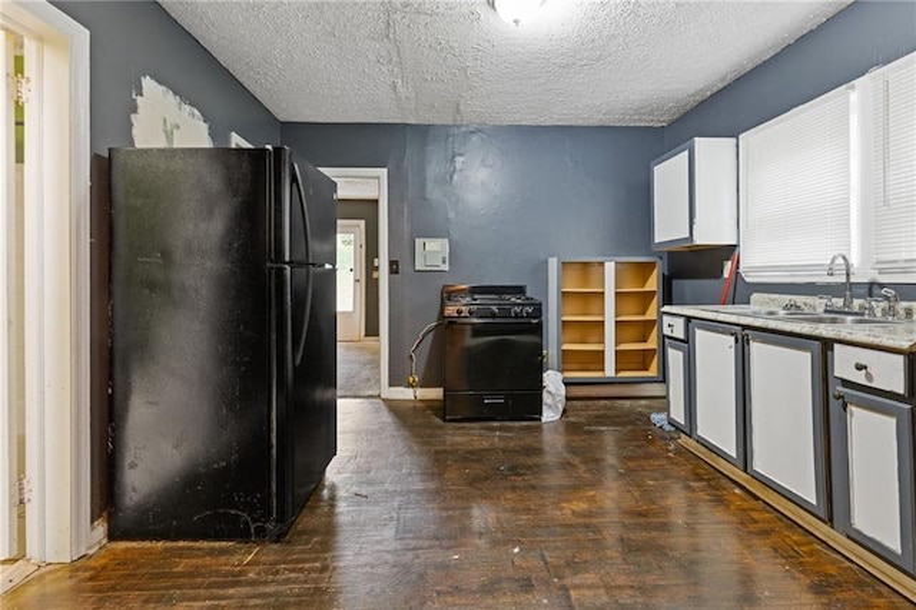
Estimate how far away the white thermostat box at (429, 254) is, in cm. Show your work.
Opposite edges: (414, 254), (449, 254)
Physical size ~ 31.8 cm
Size in pixels = 449 - 414 = 35 px
Focal length ~ 500 px
Depth = focal length * physical size / size in pixels = 500 * 31.8 / 35 = 454.3 cm
